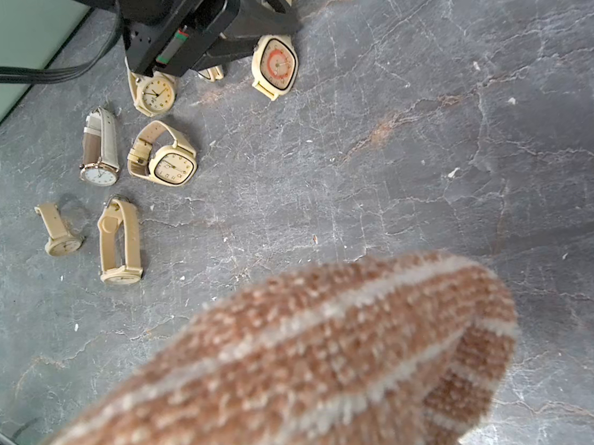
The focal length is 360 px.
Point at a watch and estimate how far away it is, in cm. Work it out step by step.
Pixel: (101, 167)
Endpoints: (98, 185), (104, 108)
Size in pixels = sqrt((104 - 98)^2 + (185 - 108)^2) = 77 px
Actual size ≈ 7.4 cm
Depth = focal length * actual size / size in pixels = 360 * 7.4 / 77 = 34.6 cm
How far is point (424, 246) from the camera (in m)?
0.225
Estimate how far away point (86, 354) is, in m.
0.384
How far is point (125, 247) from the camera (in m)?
0.330
